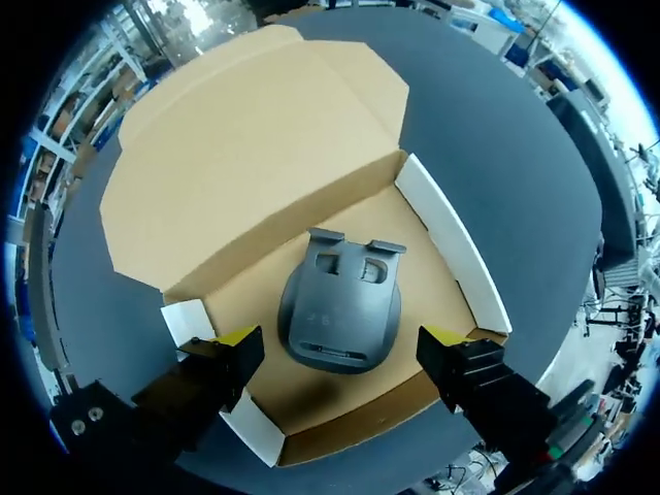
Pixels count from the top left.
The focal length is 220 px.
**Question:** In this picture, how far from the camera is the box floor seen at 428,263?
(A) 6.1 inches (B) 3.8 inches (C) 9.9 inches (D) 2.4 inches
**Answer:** (A) 6.1 inches

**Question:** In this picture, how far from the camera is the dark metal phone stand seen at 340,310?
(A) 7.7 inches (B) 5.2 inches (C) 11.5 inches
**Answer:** (B) 5.2 inches

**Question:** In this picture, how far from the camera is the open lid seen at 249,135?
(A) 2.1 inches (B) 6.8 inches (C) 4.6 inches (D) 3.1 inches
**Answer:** (C) 4.6 inches

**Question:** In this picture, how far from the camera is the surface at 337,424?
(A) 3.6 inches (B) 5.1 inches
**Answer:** (B) 5.1 inches

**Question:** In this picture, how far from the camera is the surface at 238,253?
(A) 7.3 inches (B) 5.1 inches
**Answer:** (B) 5.1 inches

